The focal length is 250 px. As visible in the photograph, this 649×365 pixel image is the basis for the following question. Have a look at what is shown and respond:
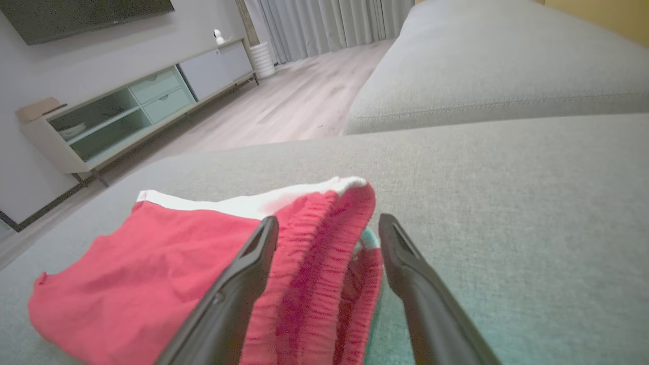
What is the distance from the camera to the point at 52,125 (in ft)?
4.730

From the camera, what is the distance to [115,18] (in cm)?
176.2

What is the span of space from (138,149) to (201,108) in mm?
853

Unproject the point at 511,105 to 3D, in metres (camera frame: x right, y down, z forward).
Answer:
(0.292, -0.152, 0.383)

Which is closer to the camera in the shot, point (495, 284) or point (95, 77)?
point (495, 284)

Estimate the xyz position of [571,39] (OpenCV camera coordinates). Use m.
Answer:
(0.473, -0.313, 0.447)

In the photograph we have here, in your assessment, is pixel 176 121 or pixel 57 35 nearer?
pixel 57 35

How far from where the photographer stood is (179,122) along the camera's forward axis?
2460mm

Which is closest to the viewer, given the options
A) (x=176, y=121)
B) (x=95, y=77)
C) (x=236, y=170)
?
(x=236, y=170)

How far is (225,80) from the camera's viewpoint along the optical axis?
7.962 ft

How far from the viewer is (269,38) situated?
3.548 meters

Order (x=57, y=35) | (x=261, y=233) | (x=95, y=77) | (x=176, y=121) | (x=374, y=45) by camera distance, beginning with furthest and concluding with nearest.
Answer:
(x=374, y=45), (x=176, y=121), (x=95, y=77), (x=57, y=35), (x=261, y=233)

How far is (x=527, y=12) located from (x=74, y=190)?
2618mm

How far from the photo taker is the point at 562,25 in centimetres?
52.9

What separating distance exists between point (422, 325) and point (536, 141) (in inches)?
9.61

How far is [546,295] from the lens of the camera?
11.9 cm

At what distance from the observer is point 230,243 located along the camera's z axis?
7.11 inches

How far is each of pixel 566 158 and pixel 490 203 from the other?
8.6 centimetres

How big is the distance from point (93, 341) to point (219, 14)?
350.8cm

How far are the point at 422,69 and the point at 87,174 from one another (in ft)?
7.492

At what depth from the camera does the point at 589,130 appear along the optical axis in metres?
0.217

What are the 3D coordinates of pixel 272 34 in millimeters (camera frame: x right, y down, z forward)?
(-753, -2390, 3506)

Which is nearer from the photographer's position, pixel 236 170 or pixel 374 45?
pixel 236 170
